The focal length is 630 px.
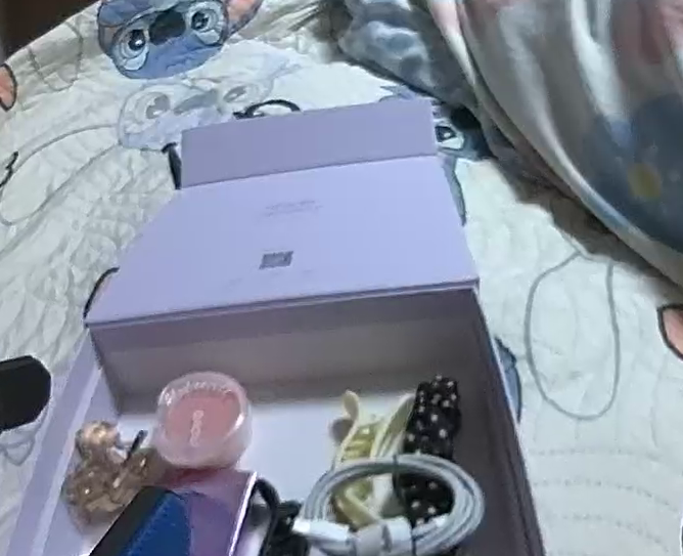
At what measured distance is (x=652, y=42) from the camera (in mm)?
402

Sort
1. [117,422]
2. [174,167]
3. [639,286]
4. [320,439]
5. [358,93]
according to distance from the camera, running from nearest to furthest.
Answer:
[320,439] < [117,422] < [639,286] < [174,167] < [358,93]

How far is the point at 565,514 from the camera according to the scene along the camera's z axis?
0.864ft

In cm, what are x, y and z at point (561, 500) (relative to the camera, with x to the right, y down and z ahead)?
(10.2, 10.5, 27.0)

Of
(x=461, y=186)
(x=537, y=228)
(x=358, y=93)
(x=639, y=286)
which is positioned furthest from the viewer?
(x=358, y=93)

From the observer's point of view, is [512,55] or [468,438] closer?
[468,438]

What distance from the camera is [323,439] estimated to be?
1.053 ft

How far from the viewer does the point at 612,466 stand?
27.8 centimetres

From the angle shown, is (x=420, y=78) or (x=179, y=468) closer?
(x=179, y=468)

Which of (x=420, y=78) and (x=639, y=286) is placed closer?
(x=639, y=286)

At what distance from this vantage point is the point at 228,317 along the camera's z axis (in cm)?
33.4

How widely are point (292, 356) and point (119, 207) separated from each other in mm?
263

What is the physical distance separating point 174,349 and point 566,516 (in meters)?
0.225

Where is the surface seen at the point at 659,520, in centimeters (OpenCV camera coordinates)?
(14.6, 11.4, 25.2)

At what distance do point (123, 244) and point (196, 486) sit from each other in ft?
0.829

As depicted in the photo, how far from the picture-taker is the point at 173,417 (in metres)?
0.308

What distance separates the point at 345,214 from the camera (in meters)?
0.415

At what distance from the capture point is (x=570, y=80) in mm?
464

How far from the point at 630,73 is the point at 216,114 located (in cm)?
40.2

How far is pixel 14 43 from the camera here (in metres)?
1.485

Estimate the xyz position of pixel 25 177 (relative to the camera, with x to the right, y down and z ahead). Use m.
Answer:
(-0.305, -0.097, 0.544)

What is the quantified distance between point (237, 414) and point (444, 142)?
367 mm

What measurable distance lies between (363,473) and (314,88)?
1.597 ft
